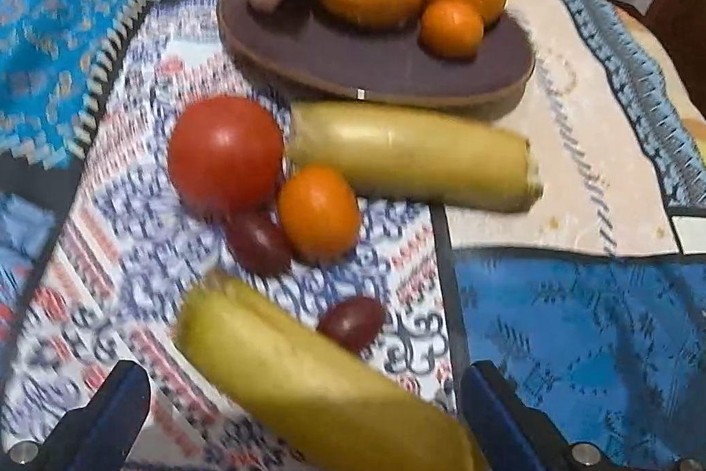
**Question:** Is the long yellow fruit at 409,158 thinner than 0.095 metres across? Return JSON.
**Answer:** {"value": true}

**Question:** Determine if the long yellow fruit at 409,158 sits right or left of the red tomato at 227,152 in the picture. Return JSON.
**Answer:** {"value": "right"}

